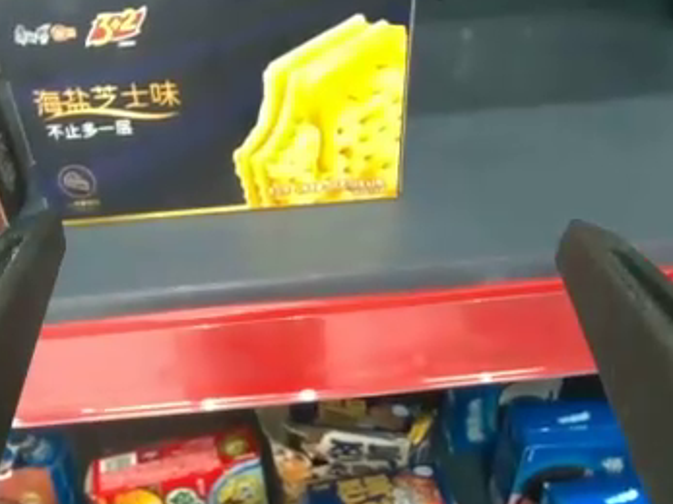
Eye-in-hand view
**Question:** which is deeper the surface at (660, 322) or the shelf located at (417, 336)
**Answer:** In this photo, of the surface at (660, 322) and the shelf located at (417, 336), the more distant one is the shelf located at (417, 336).

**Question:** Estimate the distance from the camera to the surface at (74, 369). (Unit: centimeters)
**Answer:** The range from the camera to the surface at (74, 369) is 24.8 cm.

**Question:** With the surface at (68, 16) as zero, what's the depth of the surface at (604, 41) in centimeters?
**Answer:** The depth offset of the surface at (604, 41) relative to the surface at (68, 16) is 22.7 cm.

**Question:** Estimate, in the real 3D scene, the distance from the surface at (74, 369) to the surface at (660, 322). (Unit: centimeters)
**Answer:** The actual distance between the surface at (74, 369) and the surface at (660, 322) is close to 21.7 cm.

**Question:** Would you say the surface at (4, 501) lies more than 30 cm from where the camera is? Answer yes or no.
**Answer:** yes

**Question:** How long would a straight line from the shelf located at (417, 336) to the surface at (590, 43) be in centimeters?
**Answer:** In the real scene, the shelf located at (417, 336) and the surface at (590, 43) are separated by 30.0 cm, point to point.

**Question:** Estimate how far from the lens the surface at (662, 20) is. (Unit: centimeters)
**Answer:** The distance from the camera to the surface at (662, 20) is 49.0 cm.

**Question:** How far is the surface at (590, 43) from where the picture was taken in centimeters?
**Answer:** Measured from the camera, the surface at (590, 43) is 46.6 cm away.

